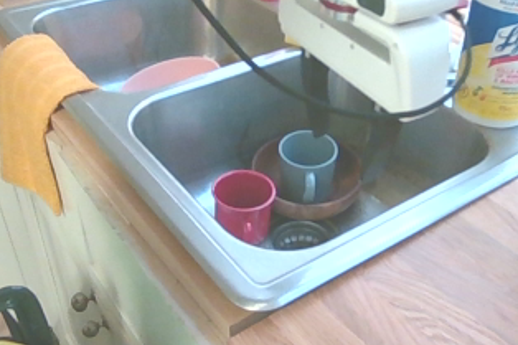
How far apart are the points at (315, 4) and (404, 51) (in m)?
0.13
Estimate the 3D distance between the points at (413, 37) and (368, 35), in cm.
5.5
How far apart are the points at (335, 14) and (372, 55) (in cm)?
5.7
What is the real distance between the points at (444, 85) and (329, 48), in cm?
11.5
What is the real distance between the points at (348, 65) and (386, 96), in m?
0.05
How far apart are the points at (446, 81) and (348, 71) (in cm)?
8.8
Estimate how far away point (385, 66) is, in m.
0.50
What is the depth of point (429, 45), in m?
0.47
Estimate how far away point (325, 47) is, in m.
0.57
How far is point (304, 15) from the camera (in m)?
0.58
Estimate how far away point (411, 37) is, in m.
0.46
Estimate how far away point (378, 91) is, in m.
0.52
